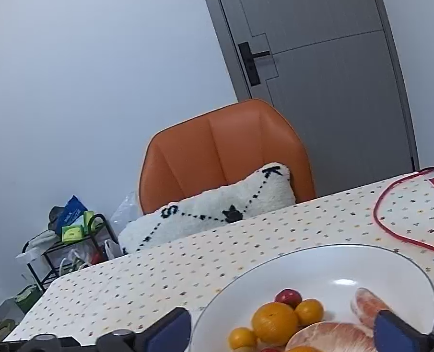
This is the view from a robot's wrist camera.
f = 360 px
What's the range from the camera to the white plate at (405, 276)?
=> 0.26 m
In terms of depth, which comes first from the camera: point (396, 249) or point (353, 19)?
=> point (396, 249)
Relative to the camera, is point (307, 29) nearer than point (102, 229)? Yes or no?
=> yes
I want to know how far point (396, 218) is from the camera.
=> 0.41 m
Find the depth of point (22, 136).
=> 2.10 m
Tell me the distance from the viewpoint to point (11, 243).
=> 2.35 m
